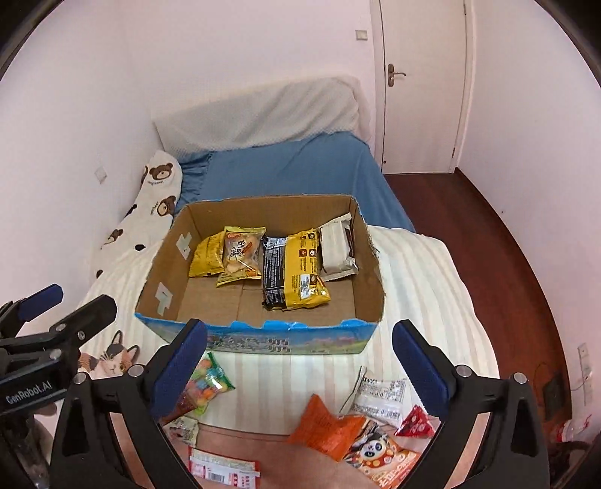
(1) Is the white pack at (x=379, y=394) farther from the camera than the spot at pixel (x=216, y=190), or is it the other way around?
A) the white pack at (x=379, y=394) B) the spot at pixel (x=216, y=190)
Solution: B
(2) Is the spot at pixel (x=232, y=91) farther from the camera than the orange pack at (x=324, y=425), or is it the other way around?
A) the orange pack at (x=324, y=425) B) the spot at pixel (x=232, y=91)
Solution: B
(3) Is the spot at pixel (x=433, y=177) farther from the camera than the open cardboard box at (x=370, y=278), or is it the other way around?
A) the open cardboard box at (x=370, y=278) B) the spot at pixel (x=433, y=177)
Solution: B
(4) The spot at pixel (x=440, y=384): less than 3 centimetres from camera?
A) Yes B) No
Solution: B
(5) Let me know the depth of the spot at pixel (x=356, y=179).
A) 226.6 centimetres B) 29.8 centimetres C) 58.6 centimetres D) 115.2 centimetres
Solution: D
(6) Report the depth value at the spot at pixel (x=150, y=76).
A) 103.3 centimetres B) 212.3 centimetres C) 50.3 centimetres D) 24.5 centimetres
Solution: A
